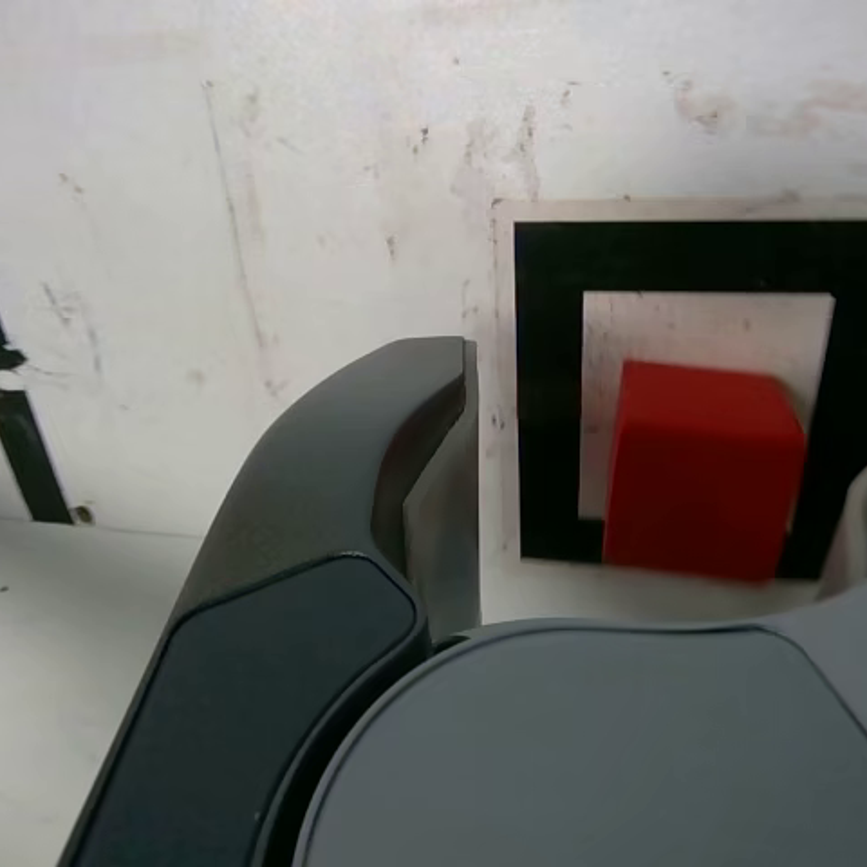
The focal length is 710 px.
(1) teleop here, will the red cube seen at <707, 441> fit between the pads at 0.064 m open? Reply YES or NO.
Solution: YES
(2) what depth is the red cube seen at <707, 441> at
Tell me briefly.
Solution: Roughly 0.157 m from the viewpoint.
